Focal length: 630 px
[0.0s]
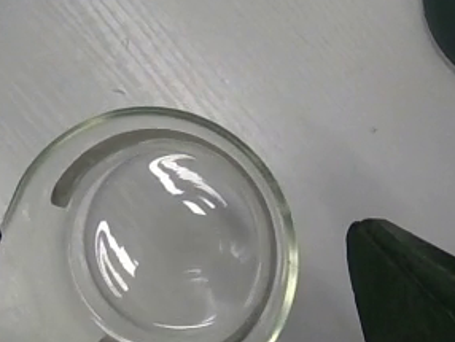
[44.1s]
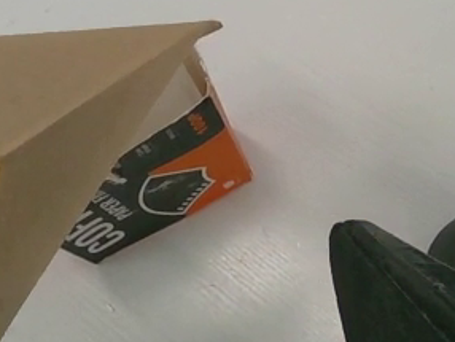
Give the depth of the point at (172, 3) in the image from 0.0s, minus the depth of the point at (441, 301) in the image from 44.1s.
192 millimetres

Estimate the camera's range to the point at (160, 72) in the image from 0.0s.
284 millimetres

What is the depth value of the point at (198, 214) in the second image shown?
454 millimetres

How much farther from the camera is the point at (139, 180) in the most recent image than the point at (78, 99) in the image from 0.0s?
89 millimetres

